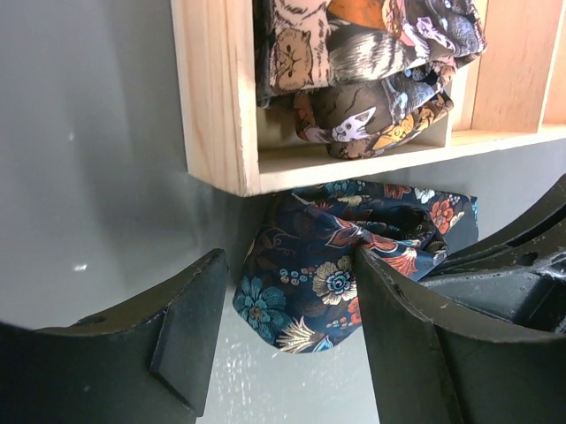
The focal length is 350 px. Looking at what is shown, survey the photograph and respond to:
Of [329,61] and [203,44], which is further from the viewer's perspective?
[203,44]

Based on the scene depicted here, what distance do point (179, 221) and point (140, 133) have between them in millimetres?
40

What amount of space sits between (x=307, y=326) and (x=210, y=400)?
0.083 metres

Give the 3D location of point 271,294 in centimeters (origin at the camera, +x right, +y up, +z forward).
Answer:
(-0.7, -3.5, 14.7)

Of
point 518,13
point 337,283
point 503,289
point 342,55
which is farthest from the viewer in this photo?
point 518,13

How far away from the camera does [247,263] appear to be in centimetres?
15.9

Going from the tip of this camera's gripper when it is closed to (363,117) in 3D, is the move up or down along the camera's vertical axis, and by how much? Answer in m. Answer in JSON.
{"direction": "up", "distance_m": 0.051}

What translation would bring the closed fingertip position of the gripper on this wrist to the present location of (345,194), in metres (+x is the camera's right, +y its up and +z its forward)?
(0.031, 0.029, 0.044)

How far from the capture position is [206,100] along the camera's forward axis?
119mm

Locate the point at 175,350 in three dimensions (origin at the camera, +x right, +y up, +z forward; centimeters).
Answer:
(-2.8, -3.5, 8.7)

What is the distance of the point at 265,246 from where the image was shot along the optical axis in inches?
5.96

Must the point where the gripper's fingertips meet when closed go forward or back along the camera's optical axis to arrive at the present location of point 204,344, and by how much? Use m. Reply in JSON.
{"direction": "back", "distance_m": 0.036}

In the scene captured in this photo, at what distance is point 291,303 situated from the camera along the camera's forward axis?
0.144 m

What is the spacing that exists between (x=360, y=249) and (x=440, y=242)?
2.08 inches

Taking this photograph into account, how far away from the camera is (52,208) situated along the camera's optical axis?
0.122 meters

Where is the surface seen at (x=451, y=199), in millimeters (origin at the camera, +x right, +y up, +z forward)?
(124, 10, 260)

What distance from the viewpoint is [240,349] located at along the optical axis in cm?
18.8

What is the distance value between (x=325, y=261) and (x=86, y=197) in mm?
95

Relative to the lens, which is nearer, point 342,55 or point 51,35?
point 342,55

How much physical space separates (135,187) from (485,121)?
9.61 inches

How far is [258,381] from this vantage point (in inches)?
7.95

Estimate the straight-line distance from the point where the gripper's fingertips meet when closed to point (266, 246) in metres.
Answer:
0.011

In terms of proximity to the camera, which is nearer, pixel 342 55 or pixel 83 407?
pixel 83 407

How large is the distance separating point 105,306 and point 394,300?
116 mm

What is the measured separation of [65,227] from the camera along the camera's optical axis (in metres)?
0.126

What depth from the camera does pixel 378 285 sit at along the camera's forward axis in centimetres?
10.8

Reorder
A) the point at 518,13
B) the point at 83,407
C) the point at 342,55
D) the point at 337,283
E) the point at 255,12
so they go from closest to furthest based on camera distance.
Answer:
the point at 83,407
the point at 342,55
the point at 255,12
the point at 337,283
the point at 518,13
